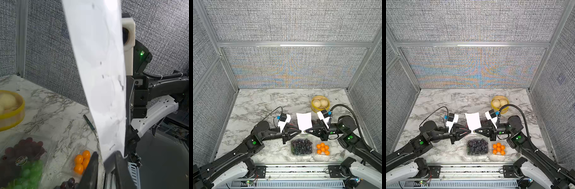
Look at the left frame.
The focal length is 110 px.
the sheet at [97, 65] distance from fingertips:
0.08 m
